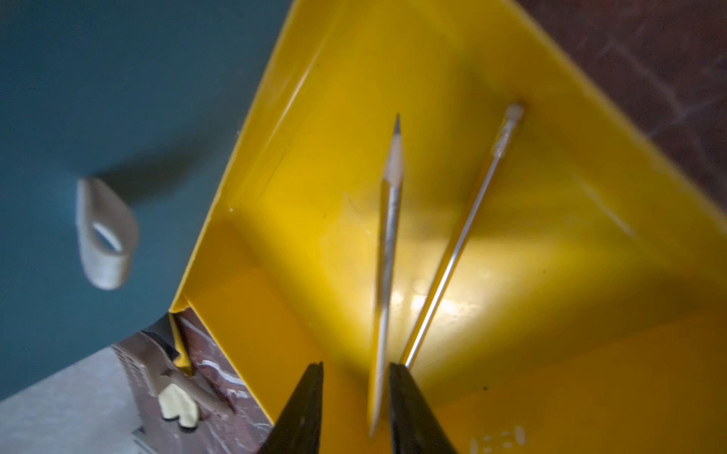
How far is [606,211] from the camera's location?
0.099 meters

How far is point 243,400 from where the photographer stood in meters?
0.278

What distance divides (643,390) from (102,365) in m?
0.718

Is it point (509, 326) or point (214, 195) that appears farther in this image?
point (509, 326)

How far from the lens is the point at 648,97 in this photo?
89 millimetres

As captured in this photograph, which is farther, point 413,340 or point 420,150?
point 413,340

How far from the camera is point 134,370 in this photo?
0.993 ft

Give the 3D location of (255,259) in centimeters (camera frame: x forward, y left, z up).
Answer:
(19.4, 7.6, -2.2)

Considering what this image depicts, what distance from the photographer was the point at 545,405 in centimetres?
10.8

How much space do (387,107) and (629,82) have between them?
0.292ft

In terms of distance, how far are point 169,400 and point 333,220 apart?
369 millimetres

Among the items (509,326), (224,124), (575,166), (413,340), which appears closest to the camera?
(224,124)

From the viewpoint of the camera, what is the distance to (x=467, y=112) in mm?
112

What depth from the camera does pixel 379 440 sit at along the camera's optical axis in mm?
168

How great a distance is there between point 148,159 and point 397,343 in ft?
0.488

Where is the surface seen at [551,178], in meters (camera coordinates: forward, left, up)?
(0.105, -0.080, 0.019)

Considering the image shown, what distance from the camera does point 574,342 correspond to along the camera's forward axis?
0.115 meters

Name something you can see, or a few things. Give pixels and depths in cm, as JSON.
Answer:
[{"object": "blurred yellow pencil", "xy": [390, 235], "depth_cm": 14.2}]
